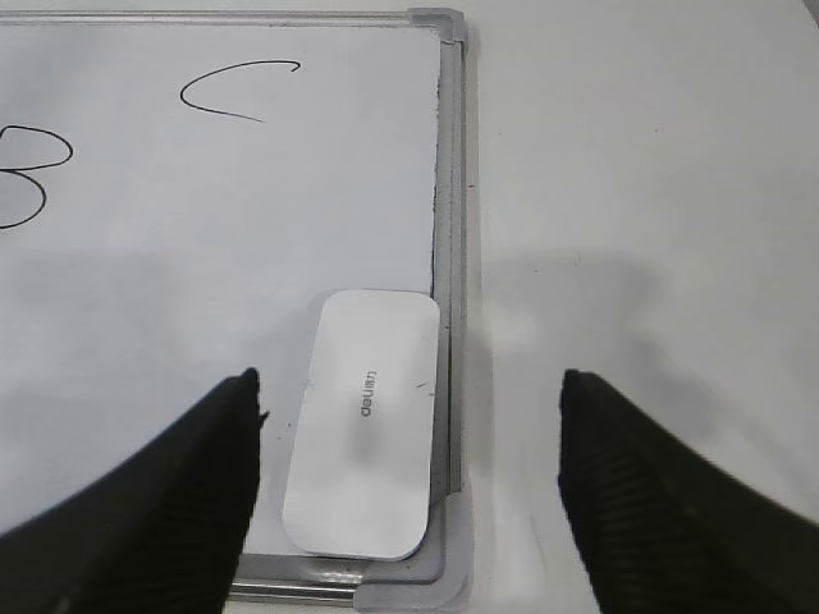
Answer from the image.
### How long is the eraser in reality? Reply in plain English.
Roughly 13.4 cm.

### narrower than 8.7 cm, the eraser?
yes

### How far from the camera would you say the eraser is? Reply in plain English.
28.7 cm, roughly.

